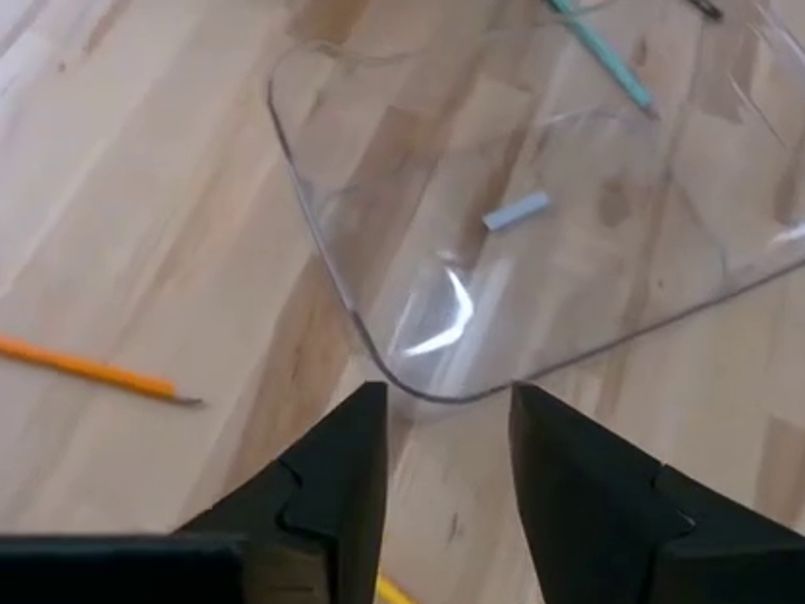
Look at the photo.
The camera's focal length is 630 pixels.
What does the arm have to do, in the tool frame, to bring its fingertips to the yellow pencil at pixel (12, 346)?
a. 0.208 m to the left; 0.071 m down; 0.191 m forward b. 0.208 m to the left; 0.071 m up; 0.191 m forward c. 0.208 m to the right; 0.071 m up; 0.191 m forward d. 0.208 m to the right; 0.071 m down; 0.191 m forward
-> a
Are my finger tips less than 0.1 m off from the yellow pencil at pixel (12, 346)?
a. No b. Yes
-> a
